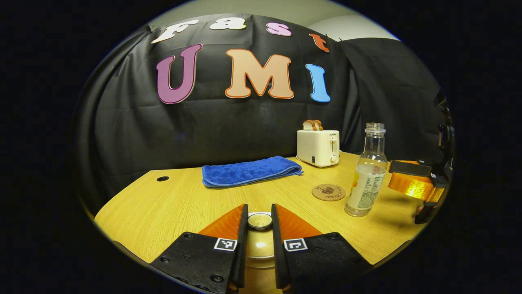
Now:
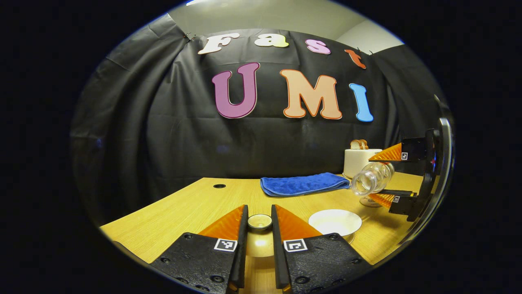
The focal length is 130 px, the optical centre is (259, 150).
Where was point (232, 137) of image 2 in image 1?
[173, 124]
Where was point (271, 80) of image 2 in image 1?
[216, 60]
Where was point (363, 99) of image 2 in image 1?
[320, 79]
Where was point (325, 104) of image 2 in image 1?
[275, 83]
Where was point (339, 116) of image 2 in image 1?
[290, 95]
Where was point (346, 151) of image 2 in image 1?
[298, 132]
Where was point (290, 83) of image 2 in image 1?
[236, 62]
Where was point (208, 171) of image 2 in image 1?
[154, 163]
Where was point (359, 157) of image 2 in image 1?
[312, 139]
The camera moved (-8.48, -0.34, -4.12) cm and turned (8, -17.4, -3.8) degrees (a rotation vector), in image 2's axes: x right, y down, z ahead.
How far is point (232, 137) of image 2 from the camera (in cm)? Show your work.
Match in image 1: (173, 124)
Lens distortion: too large to triangulate
Depth ≈ 63.1 cm
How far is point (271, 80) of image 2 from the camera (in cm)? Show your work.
Match in image 1: (216, 60)
Lens distortion: too large to triangulate
Depth ≈ 60.0 cm
